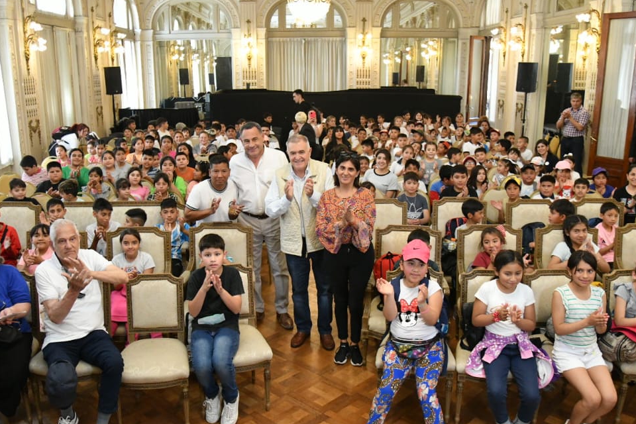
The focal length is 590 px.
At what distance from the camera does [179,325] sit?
12.7 feet

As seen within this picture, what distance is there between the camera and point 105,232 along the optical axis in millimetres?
4905

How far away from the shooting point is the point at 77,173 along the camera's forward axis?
730 cm

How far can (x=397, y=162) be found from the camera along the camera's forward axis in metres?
7.85

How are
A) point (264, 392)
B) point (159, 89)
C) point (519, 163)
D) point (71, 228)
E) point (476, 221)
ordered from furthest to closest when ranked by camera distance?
1. point (159, 89)
2. point (519, 163)
3. point (476, 221)
4. point (264, 392)
5. point (71, 228)

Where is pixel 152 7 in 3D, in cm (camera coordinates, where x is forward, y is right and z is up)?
(1732, -490, 603)

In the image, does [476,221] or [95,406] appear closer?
[95,406]

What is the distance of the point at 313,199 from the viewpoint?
4.27 metres

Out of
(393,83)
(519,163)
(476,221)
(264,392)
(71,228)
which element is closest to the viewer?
(71,228)

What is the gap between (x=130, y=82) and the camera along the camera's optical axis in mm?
16819

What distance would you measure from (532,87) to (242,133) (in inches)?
340

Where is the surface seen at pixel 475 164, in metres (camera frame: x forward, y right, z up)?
(7.37, 1.95, 0.59)

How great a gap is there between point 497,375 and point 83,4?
12115mm

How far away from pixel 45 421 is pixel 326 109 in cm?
1260

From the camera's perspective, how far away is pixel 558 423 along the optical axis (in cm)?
374

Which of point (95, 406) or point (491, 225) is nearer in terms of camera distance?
point (95, 406)

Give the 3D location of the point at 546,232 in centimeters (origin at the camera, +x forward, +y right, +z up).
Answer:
(476, 182, -17)

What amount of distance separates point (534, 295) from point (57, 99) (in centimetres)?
1072

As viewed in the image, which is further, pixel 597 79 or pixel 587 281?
pixel 597 79

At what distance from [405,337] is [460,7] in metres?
16.0

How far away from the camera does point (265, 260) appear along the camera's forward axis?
678 cm

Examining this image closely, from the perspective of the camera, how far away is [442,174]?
6381mm

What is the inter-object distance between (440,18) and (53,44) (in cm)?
1281
